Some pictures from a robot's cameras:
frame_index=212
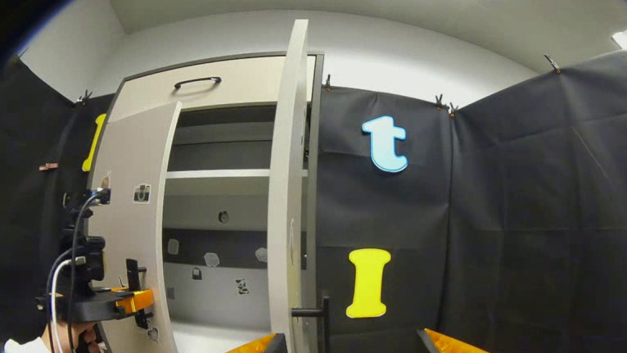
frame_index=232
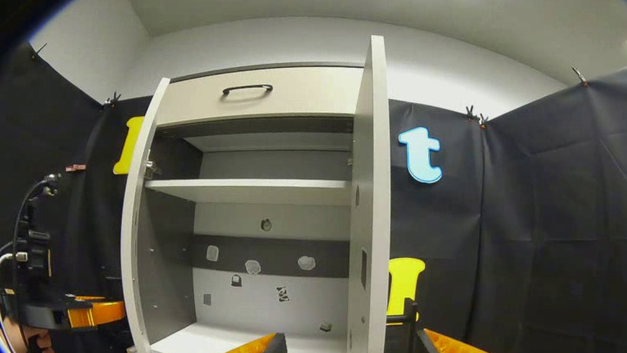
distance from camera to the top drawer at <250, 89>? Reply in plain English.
Close to 18.6 inches.
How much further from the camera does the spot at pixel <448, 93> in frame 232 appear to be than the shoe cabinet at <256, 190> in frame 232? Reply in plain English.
Something like 15.3 inches.
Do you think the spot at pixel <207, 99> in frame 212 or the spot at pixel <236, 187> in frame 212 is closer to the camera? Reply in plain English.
The spot at pixel <207, 99> in frame 212, by the look of it.
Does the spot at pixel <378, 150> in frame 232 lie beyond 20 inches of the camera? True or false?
False
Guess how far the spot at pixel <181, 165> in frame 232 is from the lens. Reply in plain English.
Roughly 23.5 inches.
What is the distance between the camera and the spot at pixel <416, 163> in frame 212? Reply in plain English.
It's about 30.1 inches away.
